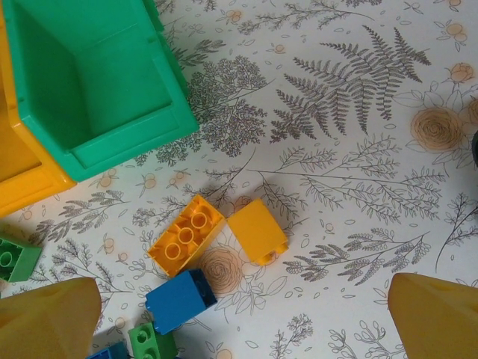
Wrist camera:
Suppose a hand presses on the camera-view right side of the blue lego located at [179, 300] and shoves it sideways; will the blue lego located at [179, 300] go toward the gripper or away from the gripper?

away from the gripper

If the blue lego located at [179, 300] were moved to the other side of the short orange lego located at [258, 230], which way would it travel in the picture, right or left?

right

